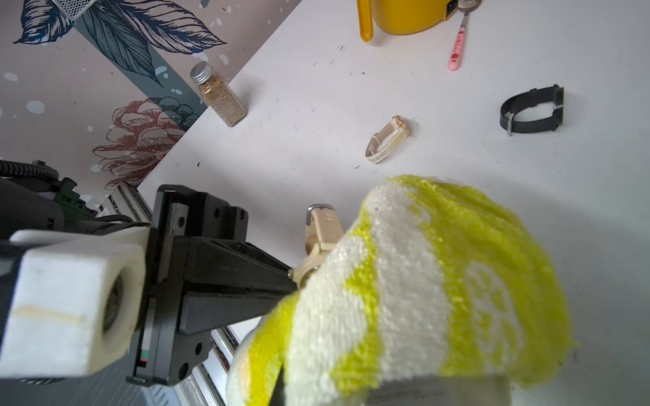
Along the camera's viewing axis, the spot at pixel (158, 294) is 13.3 cm out.
The distance between the lens and the watch strap near (322, 228) is 15.0 cm.
The actual distance between the spot at pixel (245, 68) and the watch strap near (322, 228) is close to 62.2 cm.
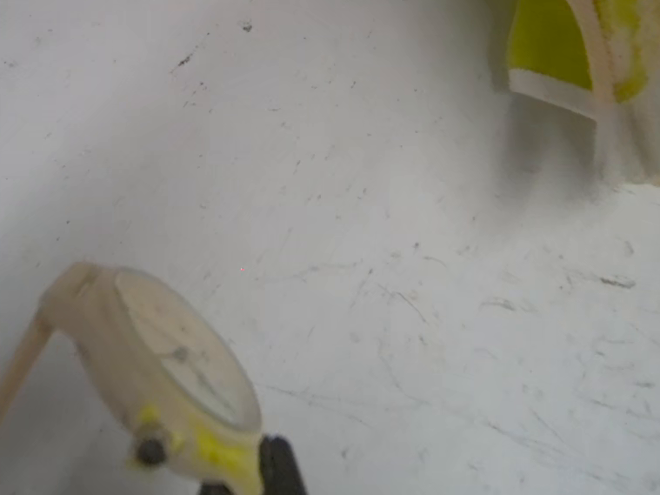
Along the camera's viewing axis, the spot at pixel (344, 111) is 20.8 cm out.
The distance between the lens and the spot at pixel (496, 472) is 16.1 cm.
The actual distance between the spot at pixel (344, 111) and the spot at pixel (390, 95) is close to 1.7 cm.
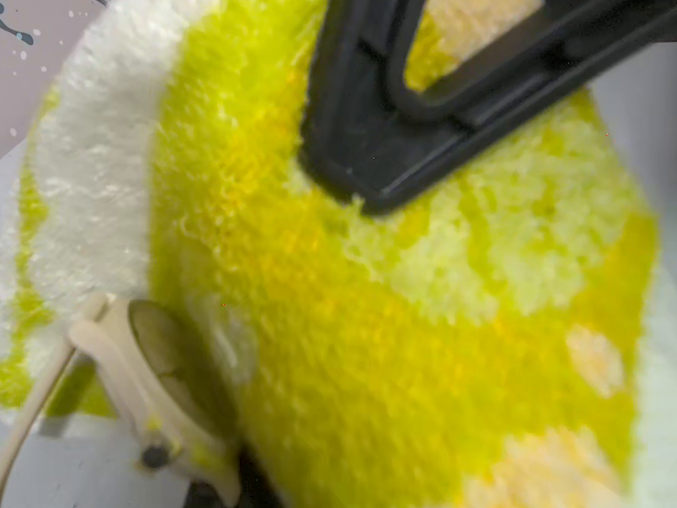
Along the camera's viewing axis, the fluffy yellow-and-white cloth near (398, 329) is 6.1 cm out.
The distance between the lens and the spot at pixel (453, 312) is 6.4 cm.
The actual distance between the spot at pixel (67, 11) and the fluffy yellow-and-white cloth near (398, 329) is close to 78.9 cm.
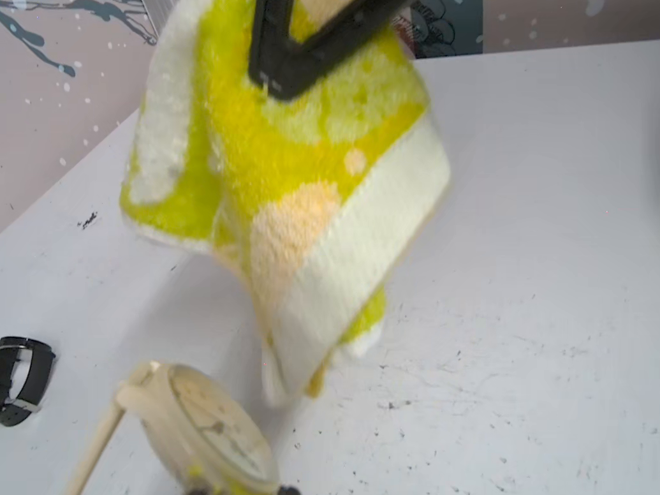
Along the camera's viewing axis, the spot at pixel (615, 21) is 53.7 cm out.
The distance between the lens and the yellow cloth near (290, 173) is 12.6 cm.
The actual distance between the yellow cloth near (290, 173) and the spot at pixel (640, 437) is close to 22.1 cm.
